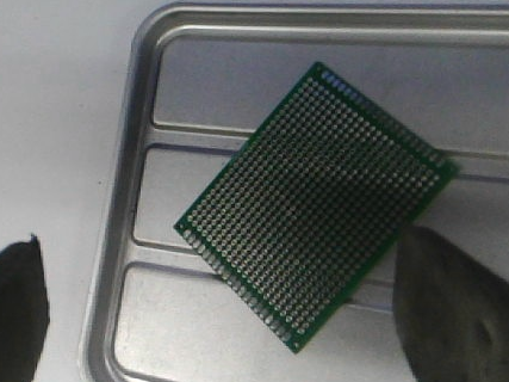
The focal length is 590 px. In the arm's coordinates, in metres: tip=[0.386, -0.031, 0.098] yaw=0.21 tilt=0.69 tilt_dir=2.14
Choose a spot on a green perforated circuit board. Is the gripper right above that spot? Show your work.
Green perforated circuit board: at (311, 202)
Going straight down, the gripper lands at: (297, 281)
Gap right in the picture ≈ 0.007 m
Gap up in the picture ≈ 0.026 m
Picture right, in the arm's axes = (cos(yaw), sin(yaw)) = (cos(0.21), sin(0.21)) = (0.978, 0.208)
Picture up, in the arm's axes = (-sin(yaw), cos(yaw)) = (-0.208, 0.978)
Move = gap right × picture right + gap up × picture up = 0.007 × (0.978, 0.208) + 0.026 × (-0.208, 0.978) = (0.001, 0.027) m
Goal = tip + move = (0.386, -0.031) + (0.001, 0.027) = (0.387, -0.004) m
Length of the move = √(0.001² + 0.027²) = 0.027 m
Lined up (within 0.02 m)? 0.027 ≥ 0.02, so no
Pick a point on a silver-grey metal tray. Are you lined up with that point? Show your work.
Silver-grey metal tray: at (491, 84)
Going straight down, the gripper lands at: (297, 281)
Gap right in the picture ≈ 0.067 m
Gap up in the picture ≈ 0.062 m
Picture right, in the arm's axes = (cos(yaw), sin(yaw)) = (cos(0.21), sin(0.21)) = (0.978, 0.208)
Picture up, in the arm's axes = (-sin(yaw), cos(yaw)) = (-0.208, 0.978)
Move = gap right × picture right + gap up × picture up = 0.067 × (0.978, 0.208) + 0.062 × (-0.208, 0.978) = (0.053, 0.075) m
Goal = tip + move = (0.386, -0.031) + (0.053, 0.075) = (0.439, 0.044) m
Length of the move = √(0.053² + 0.075²) = 0.092 m
Lined up (within 0.02 m)? 0.092 ≥ 0.02, so no
